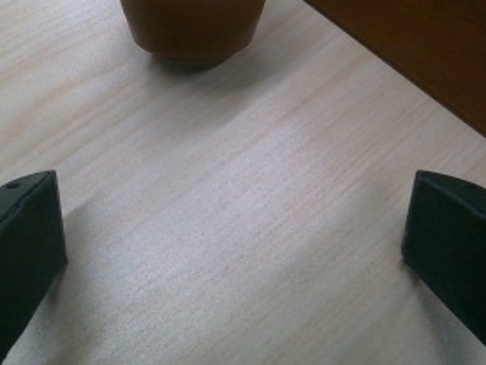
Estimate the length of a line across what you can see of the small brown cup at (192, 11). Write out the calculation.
Physical span ≈ 4.0 cm
Endpoints: (124, 11), (261, 11)
Apparent span = 261 - 124 = 137 px
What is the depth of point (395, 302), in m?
0.10
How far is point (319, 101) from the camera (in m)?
0.12
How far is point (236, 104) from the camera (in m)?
0.12
